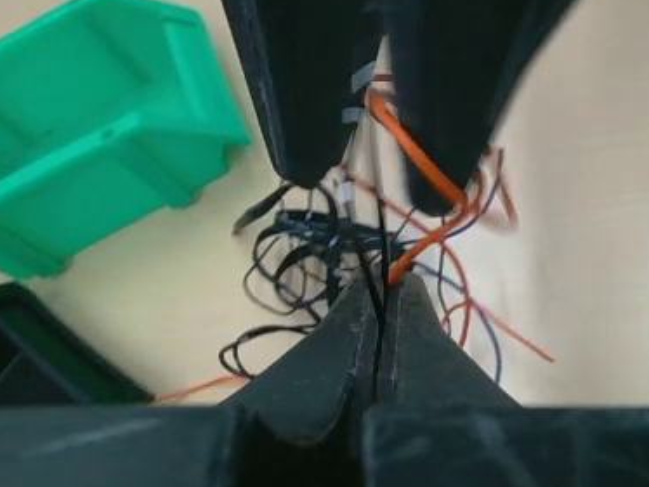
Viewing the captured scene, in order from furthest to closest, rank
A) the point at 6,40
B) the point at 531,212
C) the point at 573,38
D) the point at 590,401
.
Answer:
1. the point at 6,40
2. the point at 573,38
3. the point at 531,212
4. the point at 590,401

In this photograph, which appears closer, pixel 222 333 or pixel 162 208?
pixel 222 333

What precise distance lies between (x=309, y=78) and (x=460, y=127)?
0.03 meters

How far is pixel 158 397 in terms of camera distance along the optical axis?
1.237 ft

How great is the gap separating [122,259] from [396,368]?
35.9 cm

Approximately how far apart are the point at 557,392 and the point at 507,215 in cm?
9.5

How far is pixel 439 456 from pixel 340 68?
0.10 m

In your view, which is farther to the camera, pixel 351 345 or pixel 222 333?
pixel 222 333

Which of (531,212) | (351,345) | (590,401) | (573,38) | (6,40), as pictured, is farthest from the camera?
(6,40)

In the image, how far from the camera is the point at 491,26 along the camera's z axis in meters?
0.10

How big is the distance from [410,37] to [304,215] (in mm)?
283

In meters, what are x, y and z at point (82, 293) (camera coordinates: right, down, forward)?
(-0.141, 0.029, 0.424)

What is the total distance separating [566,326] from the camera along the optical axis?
31.4 cm

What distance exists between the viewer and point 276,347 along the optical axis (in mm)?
364

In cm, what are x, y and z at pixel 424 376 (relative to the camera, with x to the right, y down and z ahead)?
(1.3, 1.7, 8.6)

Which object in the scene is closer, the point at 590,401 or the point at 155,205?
the point at 590,401

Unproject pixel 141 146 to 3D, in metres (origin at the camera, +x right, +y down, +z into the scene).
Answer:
(-0.095, -0.052, 0.372)

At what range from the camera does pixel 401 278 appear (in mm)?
136

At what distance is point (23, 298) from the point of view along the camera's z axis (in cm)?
39.4

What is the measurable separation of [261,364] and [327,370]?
27.8cm

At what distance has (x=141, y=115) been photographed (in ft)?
1.18

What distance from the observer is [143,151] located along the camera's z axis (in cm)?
37.6

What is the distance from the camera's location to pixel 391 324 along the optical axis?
0.354ft
